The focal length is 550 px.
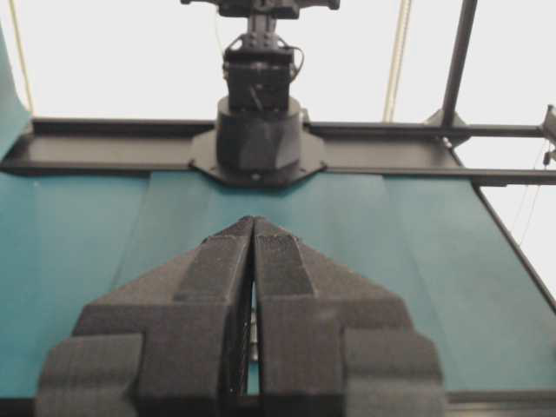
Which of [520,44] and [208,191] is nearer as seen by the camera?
[208,191]

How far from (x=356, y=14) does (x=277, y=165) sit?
743 mm

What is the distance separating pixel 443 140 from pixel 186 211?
1.484 feet

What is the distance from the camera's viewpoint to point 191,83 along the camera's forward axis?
139.4 centimetres

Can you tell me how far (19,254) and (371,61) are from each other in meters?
1.050

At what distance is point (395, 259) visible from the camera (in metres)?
0.615

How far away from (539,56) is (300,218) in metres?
1.081

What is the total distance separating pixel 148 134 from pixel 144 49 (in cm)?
53.6

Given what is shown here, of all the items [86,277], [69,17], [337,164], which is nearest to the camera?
[86,277]

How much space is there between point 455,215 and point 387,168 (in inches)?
5.11

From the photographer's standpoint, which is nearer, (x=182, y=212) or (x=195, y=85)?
(x=182, y=212)

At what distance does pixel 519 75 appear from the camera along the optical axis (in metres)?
1.460

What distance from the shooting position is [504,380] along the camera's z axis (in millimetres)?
473

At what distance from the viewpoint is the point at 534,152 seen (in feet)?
4.297

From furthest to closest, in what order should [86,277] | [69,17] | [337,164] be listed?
[69,17] > [337,164] > [86,277]

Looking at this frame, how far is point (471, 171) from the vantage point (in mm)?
792

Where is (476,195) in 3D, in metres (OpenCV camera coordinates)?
(0.282, -0.013, 0.744)

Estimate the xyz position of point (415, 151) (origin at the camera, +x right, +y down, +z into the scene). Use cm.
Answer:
(23.0, -8.3, 85.7)

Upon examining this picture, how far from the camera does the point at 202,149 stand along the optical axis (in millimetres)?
818

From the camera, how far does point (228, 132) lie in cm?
73.6

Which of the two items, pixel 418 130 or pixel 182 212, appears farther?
pixel 418 130

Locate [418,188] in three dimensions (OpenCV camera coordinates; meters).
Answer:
(0.206, -0.022, 0.754)

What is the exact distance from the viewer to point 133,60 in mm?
1363
